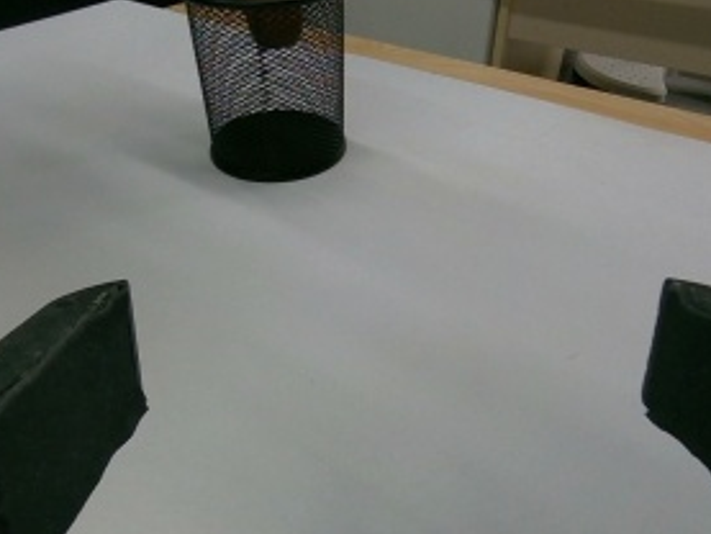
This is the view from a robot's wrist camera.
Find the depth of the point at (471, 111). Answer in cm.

38.7 centimetres

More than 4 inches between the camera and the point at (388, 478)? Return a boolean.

true

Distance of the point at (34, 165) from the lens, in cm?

32.9 centimetres

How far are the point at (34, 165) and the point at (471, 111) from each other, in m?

0.282 metres

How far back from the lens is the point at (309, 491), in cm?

17.2 centimetres

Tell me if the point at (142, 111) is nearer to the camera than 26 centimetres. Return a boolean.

false

